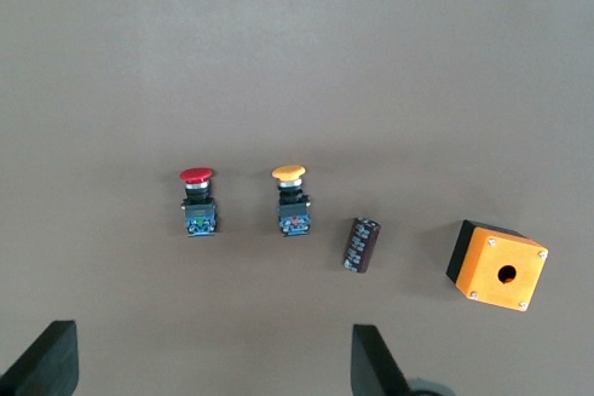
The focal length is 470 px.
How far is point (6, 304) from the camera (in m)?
0.613
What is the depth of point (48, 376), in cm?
12.8
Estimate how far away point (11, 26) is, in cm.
54.7
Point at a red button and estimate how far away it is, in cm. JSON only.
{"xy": [196, 174], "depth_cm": 55.0}
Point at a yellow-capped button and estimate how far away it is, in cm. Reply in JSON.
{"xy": [288, 172], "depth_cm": 54.1}
